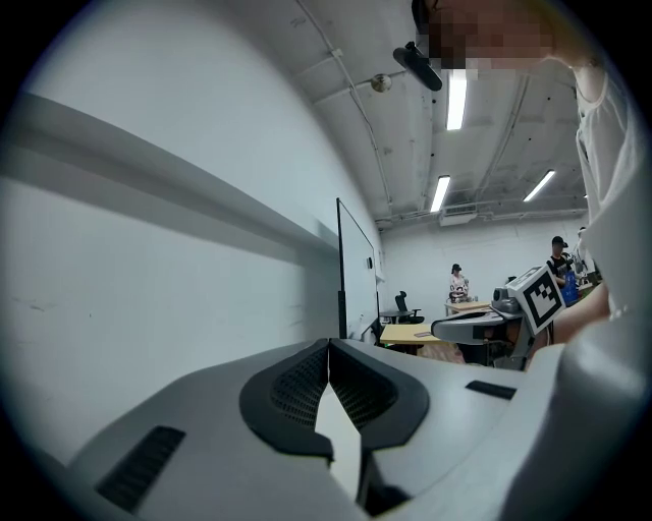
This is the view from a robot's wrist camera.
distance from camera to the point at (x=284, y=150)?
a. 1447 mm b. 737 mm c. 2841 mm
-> b. 737 mm
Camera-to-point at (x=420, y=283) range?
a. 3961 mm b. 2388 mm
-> a. 3961 mm
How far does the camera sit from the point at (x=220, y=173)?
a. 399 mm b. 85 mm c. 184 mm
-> a. 399 mm
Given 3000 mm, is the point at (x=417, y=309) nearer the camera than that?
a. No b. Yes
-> a. No
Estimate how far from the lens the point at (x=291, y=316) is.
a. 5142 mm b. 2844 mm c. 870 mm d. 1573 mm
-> c. 870 mm
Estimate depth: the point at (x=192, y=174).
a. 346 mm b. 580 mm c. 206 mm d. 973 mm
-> a. 346 mm
